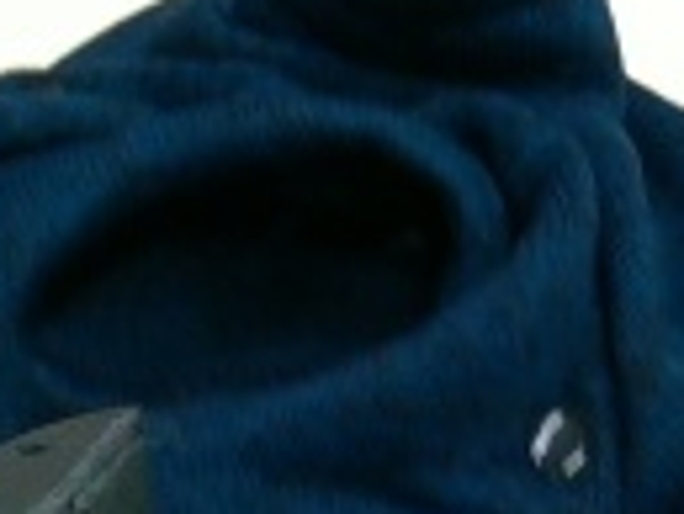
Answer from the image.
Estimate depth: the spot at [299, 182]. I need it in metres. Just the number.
0.200
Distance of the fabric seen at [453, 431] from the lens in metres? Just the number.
0.165
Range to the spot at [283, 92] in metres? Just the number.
0.218
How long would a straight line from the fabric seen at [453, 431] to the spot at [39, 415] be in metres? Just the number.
0.073
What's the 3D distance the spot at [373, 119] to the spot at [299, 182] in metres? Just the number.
0.019
